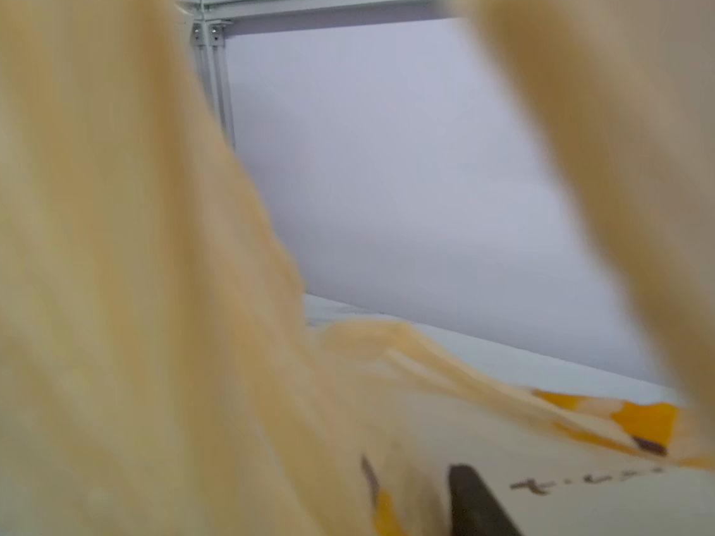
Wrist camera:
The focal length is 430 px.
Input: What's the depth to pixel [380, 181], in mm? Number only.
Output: 566
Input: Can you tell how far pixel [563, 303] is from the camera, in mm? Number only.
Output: 508
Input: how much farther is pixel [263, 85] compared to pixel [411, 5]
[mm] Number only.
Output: 131
